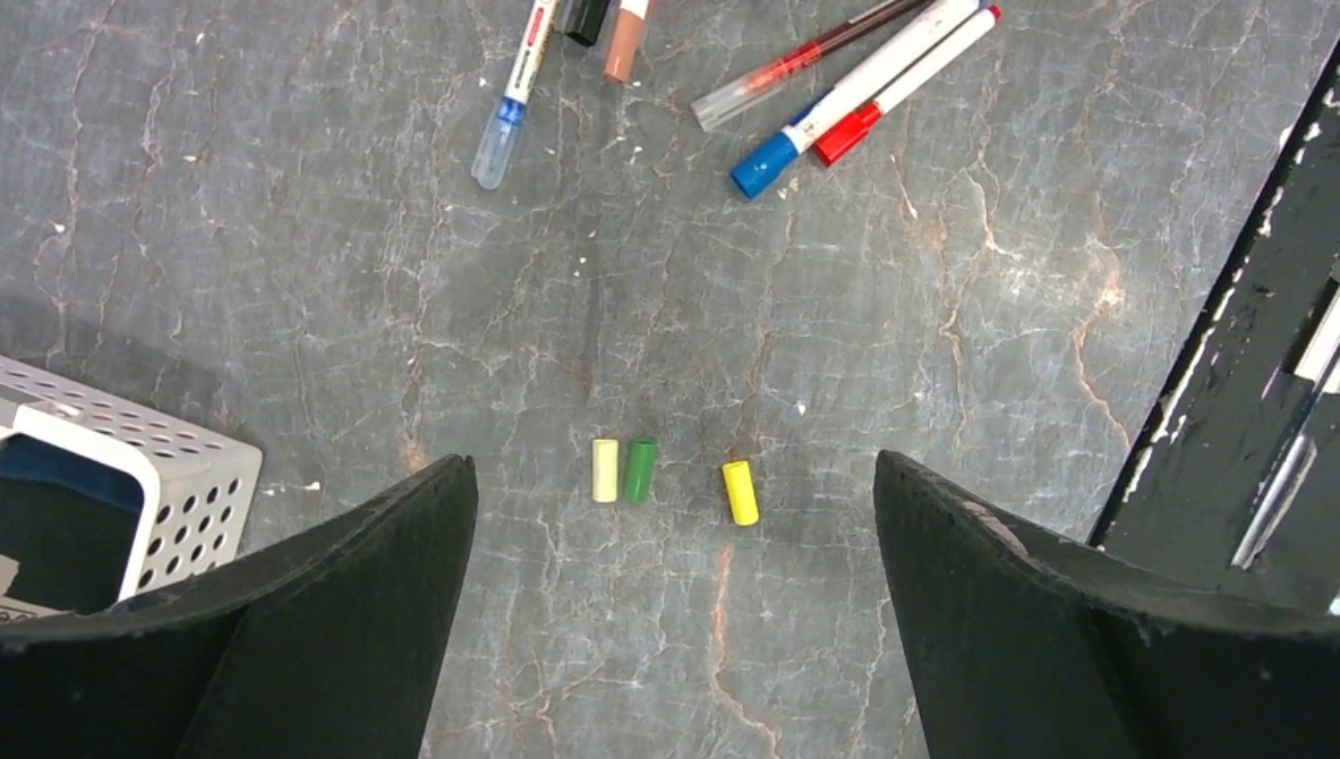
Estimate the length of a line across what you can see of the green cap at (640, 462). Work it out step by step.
Physical size ≈ 3.2 cm
Opposite edges: (632, 502), (645, 439)
Apparent size = √((645 - 632)² + (502 - 439)²) = 64 px
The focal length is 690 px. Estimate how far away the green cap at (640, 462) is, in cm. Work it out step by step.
Depth = focal length × physical size / apparent size = 690 × 3.2 / 64 = 34.5 cm
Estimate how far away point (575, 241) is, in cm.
34.1
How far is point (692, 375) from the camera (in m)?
0.344
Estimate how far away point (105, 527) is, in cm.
29.3
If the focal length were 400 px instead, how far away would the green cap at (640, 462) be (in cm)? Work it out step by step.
Depth = focal length × physical size / apparent size = 400 × 3.2 / 64 = 20.0 cm
